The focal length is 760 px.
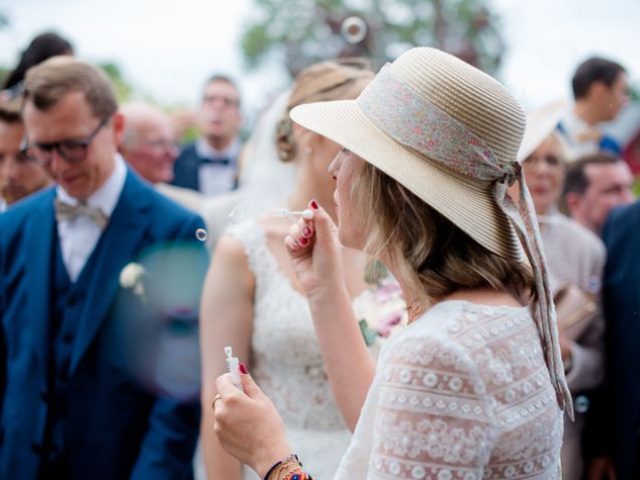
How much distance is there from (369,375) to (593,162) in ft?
12.1

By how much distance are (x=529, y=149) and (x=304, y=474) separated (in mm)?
2166

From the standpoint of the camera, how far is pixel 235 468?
2924mm

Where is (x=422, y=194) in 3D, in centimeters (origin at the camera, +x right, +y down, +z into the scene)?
(23, -10, 169)

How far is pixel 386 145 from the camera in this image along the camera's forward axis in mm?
1811

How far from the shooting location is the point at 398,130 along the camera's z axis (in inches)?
70.6

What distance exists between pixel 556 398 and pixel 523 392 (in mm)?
194

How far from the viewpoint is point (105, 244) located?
3176mm

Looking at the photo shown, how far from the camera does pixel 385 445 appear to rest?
5.09 feet

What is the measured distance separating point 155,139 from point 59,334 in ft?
10.1

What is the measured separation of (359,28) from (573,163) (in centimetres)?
252

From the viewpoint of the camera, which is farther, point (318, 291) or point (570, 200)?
point (570, 200)

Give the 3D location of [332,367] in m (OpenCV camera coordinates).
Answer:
(0.04, 0.39, 2.35)

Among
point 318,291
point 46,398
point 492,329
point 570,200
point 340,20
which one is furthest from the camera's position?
point 340,20

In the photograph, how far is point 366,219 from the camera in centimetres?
186

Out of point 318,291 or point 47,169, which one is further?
point 47,169

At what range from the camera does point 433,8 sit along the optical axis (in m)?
17.6

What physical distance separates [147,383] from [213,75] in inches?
213

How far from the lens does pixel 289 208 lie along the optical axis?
3.14m

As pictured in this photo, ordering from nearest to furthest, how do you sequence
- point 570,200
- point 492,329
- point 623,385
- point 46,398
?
1. point 492,329
2. point 46,398
3. point 623,385
4. point 570,200

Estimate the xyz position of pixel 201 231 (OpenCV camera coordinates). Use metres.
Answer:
(-0.37, -0.03, 2.36)

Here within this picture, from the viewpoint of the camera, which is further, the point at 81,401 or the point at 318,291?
the point at 81,401

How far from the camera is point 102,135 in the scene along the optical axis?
3.39m
